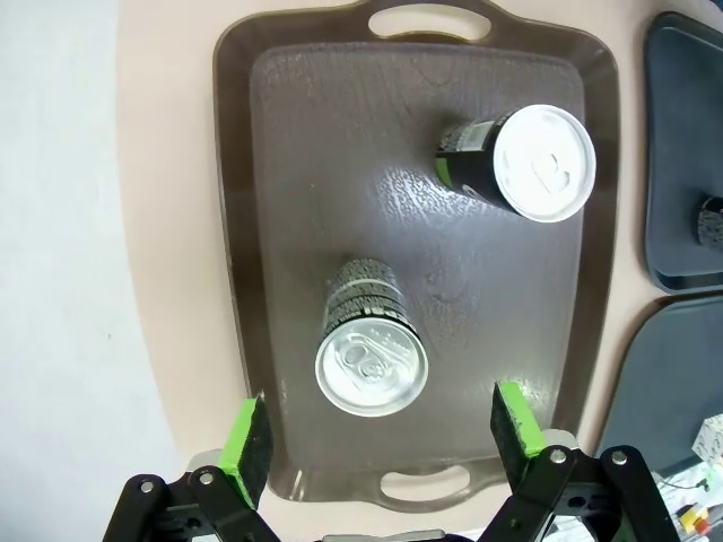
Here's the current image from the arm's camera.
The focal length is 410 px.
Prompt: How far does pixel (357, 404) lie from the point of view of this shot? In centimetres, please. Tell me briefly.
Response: Relative to the camera, pixel (357, 404) sits at a depth of 19.2 cm.

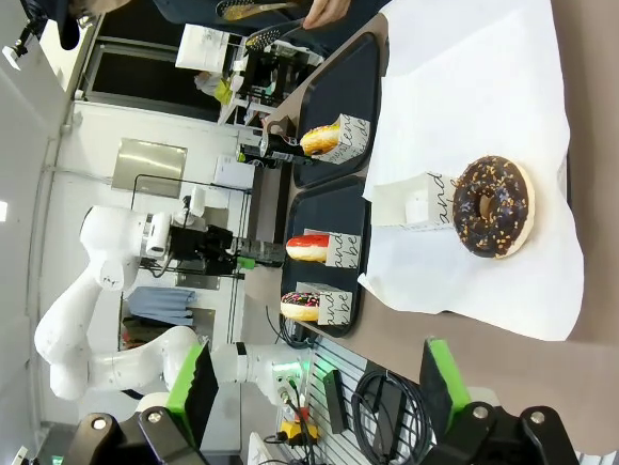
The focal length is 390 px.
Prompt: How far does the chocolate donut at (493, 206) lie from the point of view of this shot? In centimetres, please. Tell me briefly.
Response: Relative to the camera, the chocolate donut at (493, 206) sits at a depth of 30.1 cm.

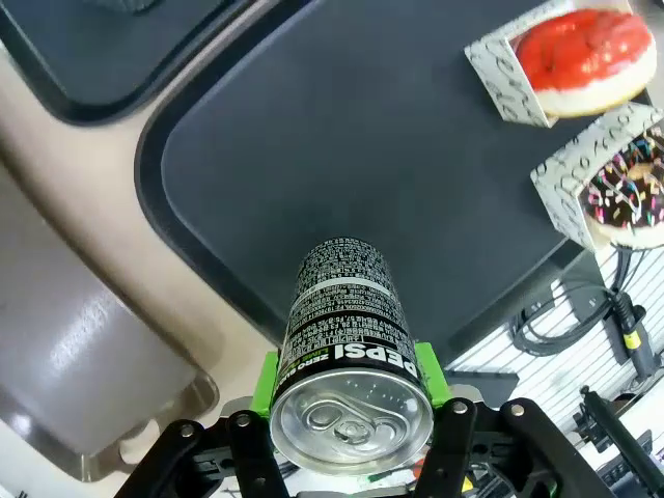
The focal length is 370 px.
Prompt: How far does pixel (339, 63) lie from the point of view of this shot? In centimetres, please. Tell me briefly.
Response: Relative to the camera, pixel (339, 63) sits at a depth of 19.7 cm.

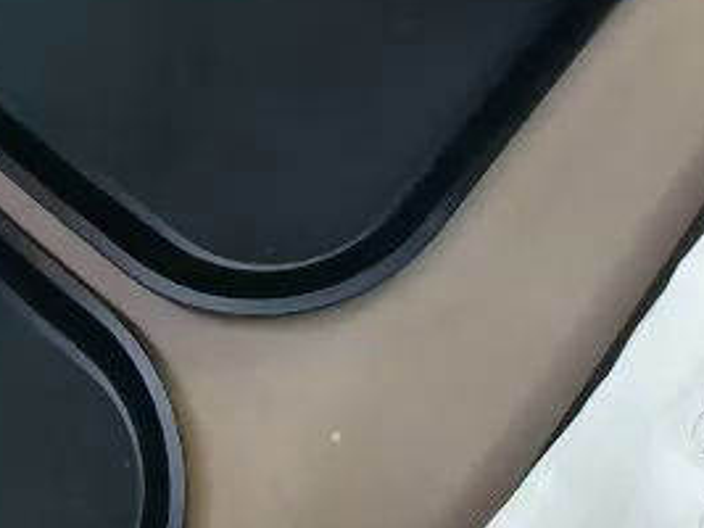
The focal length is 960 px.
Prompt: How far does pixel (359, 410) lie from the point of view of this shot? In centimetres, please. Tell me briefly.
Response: Relative to the camera, pixel (359, 410) sits at a depth of 25.2 cm.

